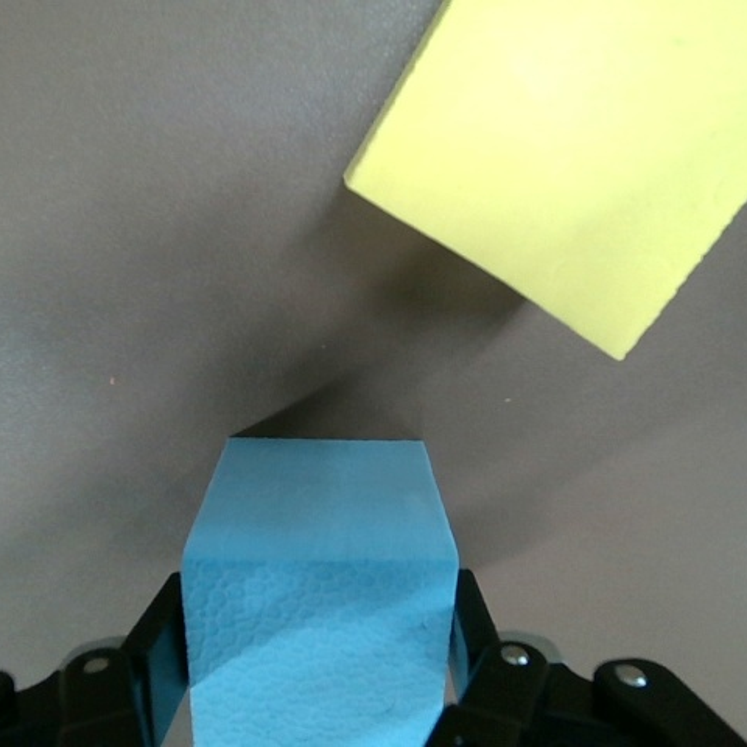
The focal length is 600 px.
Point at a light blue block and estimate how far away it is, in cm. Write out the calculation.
Pixel: (321, 559)
Opposite edges: (184, 592), (453, 592)
Span in pixels = 453 - 184 = 269 px
Real span ≈ 5.7 cm
Depth = focal length * real span / span in pixels = 600 * 5.7 / 269 = 12.7 cm
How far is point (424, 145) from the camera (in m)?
0.099
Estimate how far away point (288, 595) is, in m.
0.126
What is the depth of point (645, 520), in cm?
19.5
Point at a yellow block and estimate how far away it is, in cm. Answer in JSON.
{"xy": [578, 143], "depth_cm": 9.9}
